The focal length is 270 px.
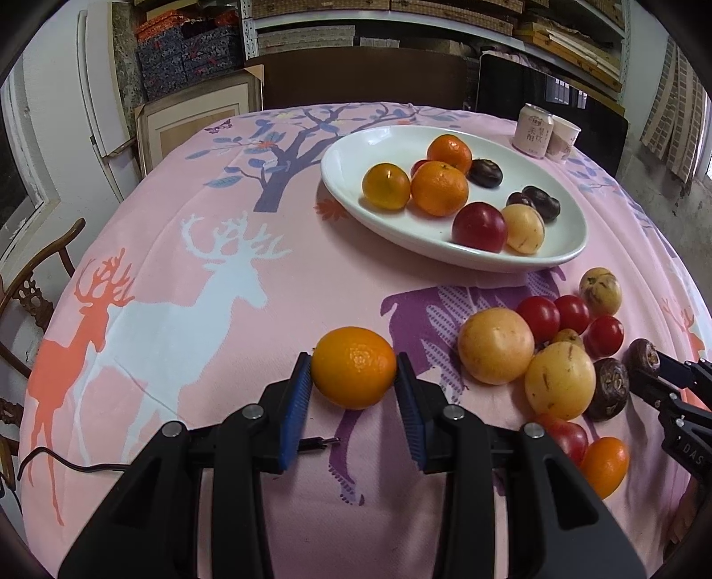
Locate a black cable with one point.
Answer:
(66, 463)

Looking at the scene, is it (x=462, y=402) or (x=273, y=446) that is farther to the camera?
(x=462, y=402)

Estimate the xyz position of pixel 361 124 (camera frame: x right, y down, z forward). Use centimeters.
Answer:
(1.5, -27.5, 38.3)

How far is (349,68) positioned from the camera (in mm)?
798

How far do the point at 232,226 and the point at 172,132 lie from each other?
1.148 m

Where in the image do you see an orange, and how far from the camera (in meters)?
[354, 368], 0.102 meters

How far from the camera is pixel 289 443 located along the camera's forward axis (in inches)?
2.75

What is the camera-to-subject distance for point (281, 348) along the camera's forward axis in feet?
0.479

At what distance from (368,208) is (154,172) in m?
0.342

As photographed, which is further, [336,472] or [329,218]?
[329,218]

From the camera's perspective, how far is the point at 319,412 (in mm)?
125

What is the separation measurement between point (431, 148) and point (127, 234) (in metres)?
0.318

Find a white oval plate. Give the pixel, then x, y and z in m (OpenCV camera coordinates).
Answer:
(356, 147), at (0.005, -0.154, 0.261)

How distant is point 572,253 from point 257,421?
0.202 m

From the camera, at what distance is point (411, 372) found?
3.98 inches

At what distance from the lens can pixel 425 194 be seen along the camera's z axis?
0.628ft

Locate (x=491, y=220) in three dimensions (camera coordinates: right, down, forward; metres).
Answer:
(0.088, -0.046, 0.152)

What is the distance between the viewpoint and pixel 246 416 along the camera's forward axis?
0.072m

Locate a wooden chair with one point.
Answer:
(31, 285)

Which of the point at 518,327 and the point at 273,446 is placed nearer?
the point at 273,446

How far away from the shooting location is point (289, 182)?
10.13 inches
